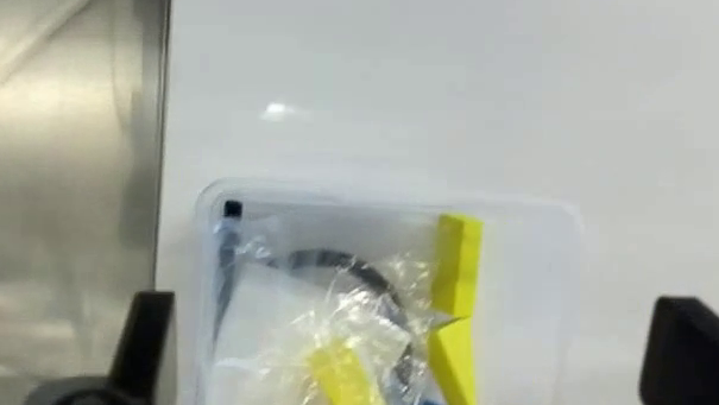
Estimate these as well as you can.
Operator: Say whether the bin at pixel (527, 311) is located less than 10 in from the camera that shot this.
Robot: nope
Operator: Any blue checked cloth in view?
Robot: nope
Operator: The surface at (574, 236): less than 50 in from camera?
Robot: yep
